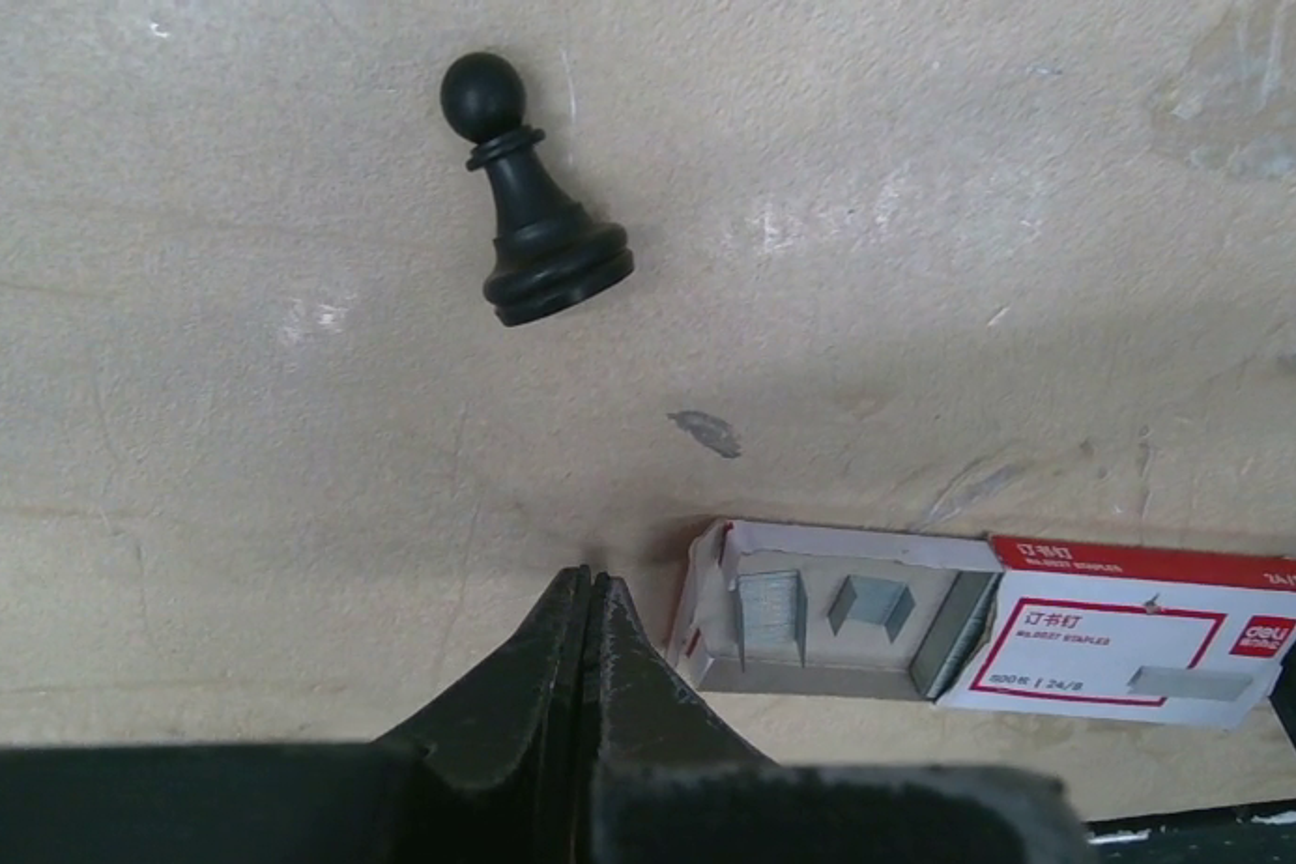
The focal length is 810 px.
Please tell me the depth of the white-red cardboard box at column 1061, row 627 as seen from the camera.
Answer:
6.1 inches
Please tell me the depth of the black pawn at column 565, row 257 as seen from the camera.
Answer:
4.0 inches
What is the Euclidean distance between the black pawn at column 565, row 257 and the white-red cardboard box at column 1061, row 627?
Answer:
4.7 inches
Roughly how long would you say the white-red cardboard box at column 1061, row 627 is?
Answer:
4.8 inches
